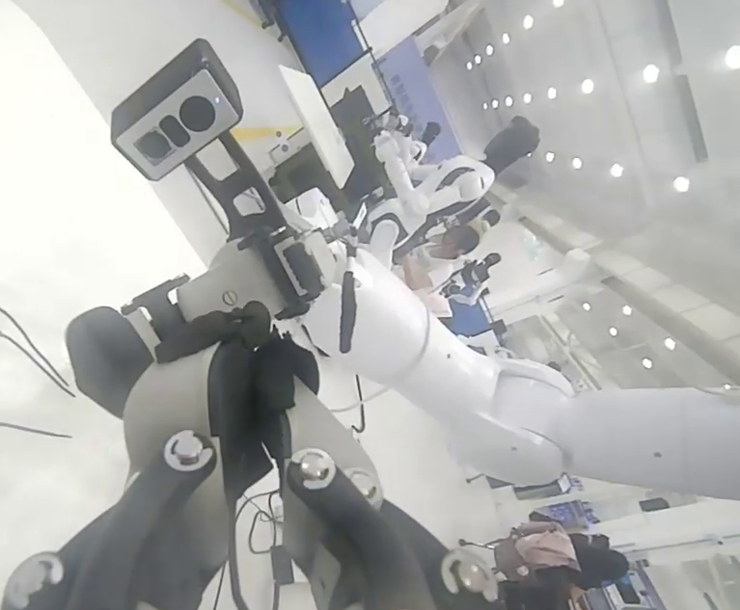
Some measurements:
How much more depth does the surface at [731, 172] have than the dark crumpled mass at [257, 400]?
5.0 m
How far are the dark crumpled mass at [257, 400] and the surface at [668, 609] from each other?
5.7 m
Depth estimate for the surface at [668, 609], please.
4.4 m
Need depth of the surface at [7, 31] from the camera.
0.4 m
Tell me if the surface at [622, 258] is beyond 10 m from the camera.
no
